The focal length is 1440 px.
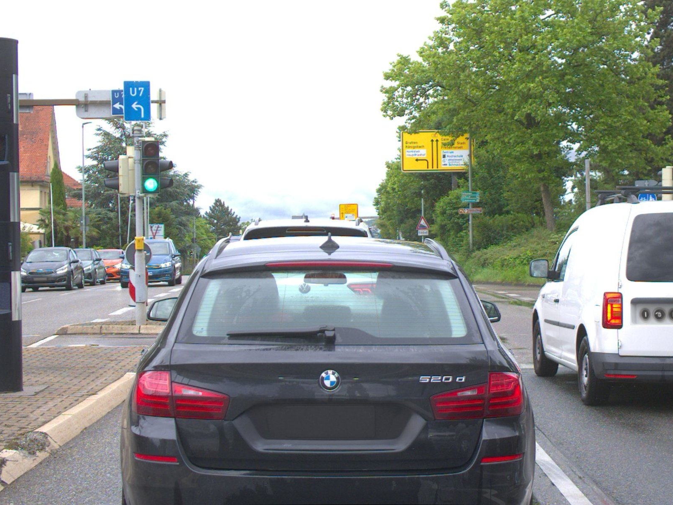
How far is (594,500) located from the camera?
27.0 feet

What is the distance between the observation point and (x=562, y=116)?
51991mm

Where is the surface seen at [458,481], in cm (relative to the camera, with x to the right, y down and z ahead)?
(47, 88, 558)

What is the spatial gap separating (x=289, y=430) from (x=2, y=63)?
7561 mm

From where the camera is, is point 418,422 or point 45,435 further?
point 45,435

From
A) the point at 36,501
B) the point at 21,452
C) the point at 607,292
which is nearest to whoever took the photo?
the point at 36,501

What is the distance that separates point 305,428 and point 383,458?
33 centimetres

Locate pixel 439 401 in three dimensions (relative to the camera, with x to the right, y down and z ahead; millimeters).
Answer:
(400, 576, 5608)

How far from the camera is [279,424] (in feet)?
18.8

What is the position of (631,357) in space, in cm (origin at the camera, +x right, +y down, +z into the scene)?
(245, 86, 1191)

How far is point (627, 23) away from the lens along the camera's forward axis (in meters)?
51.9

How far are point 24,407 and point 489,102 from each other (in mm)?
47220

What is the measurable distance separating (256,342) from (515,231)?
54.6 m

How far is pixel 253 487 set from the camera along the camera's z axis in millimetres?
5533

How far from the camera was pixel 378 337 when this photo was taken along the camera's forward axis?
579 cm

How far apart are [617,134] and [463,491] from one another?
4948 cm

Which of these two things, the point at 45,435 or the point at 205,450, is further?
the point at 45,435

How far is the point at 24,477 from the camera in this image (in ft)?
28.3

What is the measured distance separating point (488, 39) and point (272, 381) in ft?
165

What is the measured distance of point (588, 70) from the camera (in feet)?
174

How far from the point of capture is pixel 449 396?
5.66 metres

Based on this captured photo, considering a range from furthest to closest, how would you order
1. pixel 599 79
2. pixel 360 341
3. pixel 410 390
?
pixel 599 79, pixel 360 341, pixel 410 390

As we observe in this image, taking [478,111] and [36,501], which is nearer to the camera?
[36,501]
